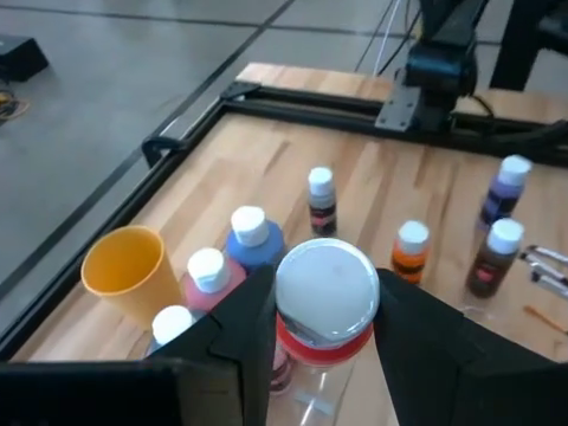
Q1. How far from the camera would you say the white cap near (207, 265) is (millimetres)? Number only.
A1. 279

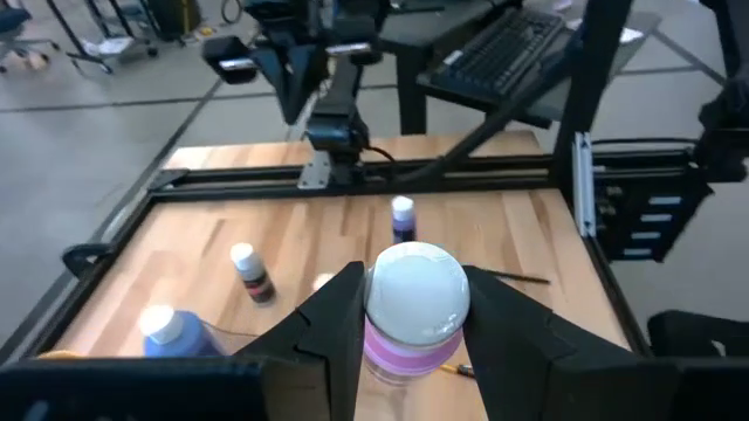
Q2. How far from the camera would you say the blue bottle near (178, 335) is (millimetres)? Number only.
A2. 330

